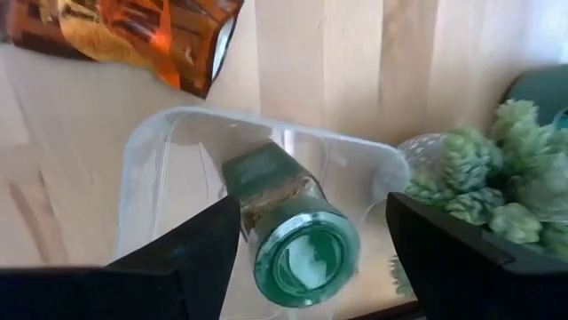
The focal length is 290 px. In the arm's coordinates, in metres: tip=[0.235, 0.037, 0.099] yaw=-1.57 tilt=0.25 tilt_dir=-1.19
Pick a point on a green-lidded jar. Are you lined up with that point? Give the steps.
Green-lidded jar: at (296, 240)
Spot straight below the gripper: (304, 199)
Offset right in the image ~ -0.005 m
Offset up in the image ~ -0.012 m
Image right, in the arm's axes = (cos(yaw), sin(yaw)) = (cos(-1.57), sin(-1.57)) = (0.001, -1.000)
Image up, in the arm's axes = (-sin(yaw), cos(yaw)) = (1.000, 0.001)
Move = offset right * image right + offset up * image up = -0.005 * (0.001, -1.000) + (-0.012) * (1.000, 0.001) = (-0.012, 0.005) m
Target = tip + move = (0.235, 0.037) + (-0.012, 0.005) = (0.223, 0.042) m
Length of the move = sqrt((-0.012)**2 + 0.005**2) = 0.013 m
Lined up (within 0.02 m)? 0.013 < 0.02, so yes
